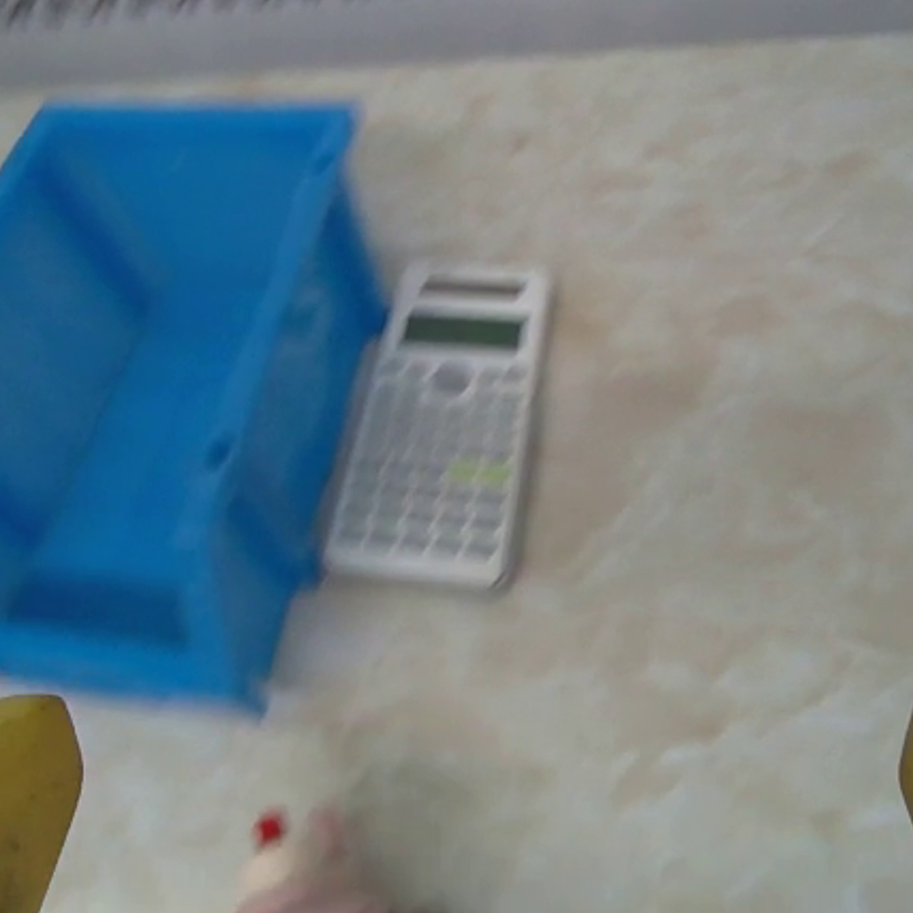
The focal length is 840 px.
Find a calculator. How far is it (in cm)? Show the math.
Pixel: (439, 452)
Edge pixels: (361, 410), (530, 434)
Size in pixels = sqrt((530 - 361)^2 + (434 - 410)^2) = 171 px
Physical size ≈ 7.9 cm
Distance from the camera = focal length * physical size / size in pixels = 840 * 7.9 / 171 = 38.8 cm
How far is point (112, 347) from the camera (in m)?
0.43
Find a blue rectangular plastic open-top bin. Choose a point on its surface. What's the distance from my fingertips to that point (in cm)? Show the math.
Where the fingertips would meet: at (491, 737), depth ≈ 9.3 cm
Blue rectangular plastic open-top bin: at (69, 475), depth ≈ 40.2 cm
Forward = object depth - fingertip depth = 40.2 - 9.3 = 30.9 cm
Right of the fingertips ≈ -20.1 cm
Down from the fingertips ≈ -0.8 cm
Straight-line distance = sqrt(forward^2 + right^2 + down^2) = sqrt(30.9^2 + (-20.1)^2 + (-0.8)^2) = 36.9 cm
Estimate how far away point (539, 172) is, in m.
0.48
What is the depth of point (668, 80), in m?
0.51
